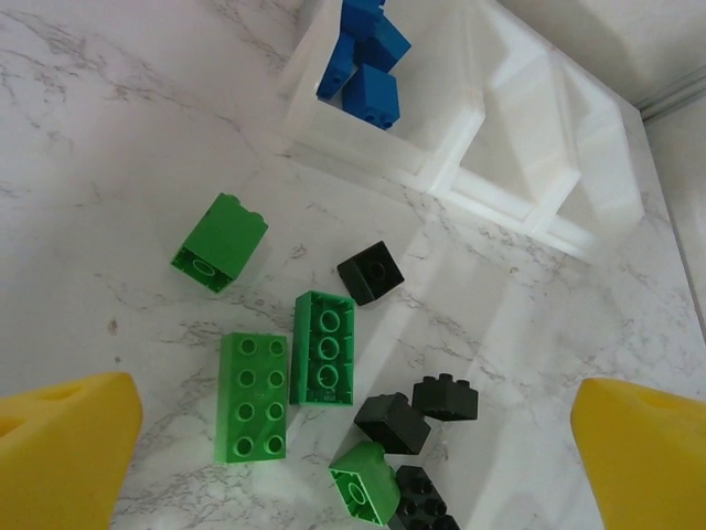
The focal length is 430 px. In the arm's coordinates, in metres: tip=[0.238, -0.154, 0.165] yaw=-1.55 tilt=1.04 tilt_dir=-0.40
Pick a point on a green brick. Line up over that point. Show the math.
Green brick: pixel (250, 416)
Where the gripper would land: (179, 417)
Error right in the image ≈ 0.028 m
Error up in the image ≈ 0.000 m
Image right, in the arm's axes = (cos(yaw), sin(yaw)) = (cos(-1.55), sin(-1.55)) = (0.021, -1.000)
Image up, in the arm's axes = (-sin(yaw), cos(yaw)) = (1.000, 0.021)
Move = error right × image right + error up × image up = 0.028 × (0.021, -1.000) + 0.000 × (1.000, 0.021) = (0.001, -0.028) m
Goal = tip + move = (0.238, -0.154) + (0.001, -0.028) = (0.239, -0.182) m
Length of the move = √(0.001² + (-0.028)²) = 0.028 m
Lined up before the move (within 0.02 m)? 0.028 ≥ 0.02, so no
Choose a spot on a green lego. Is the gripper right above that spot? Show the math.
Green lego: pixel (214, 254)
Where the gripper would land: (179, 417)
Error right in the image ≈ -0.003 m
Error up in the image ≈ 0.077 m
Image right, in the arm's axes = (cos(yaw), sin(yaw)) = (cos(-1.55), sin(-1.55)) = (0.021, -1.000)
Image up, in the arm's axes = (-sin(yaw), cos(yaw)) = (1.000, 0.021)
Move = error right × image right + error up × image up = -0.003 × (0.021, -1.000) + 0.077 × (1.000, 0.021) = (0.077, 0.005) m
Goal = tip + move = (0.238, -0.154) + (0.077, 0.005) = (0.315, -0.149) m
Length of the move = √(0.077² + 0.005²) = 0.077 m
Lined up (within 0.02 m)? 0.077 ≥ 0.02, so no
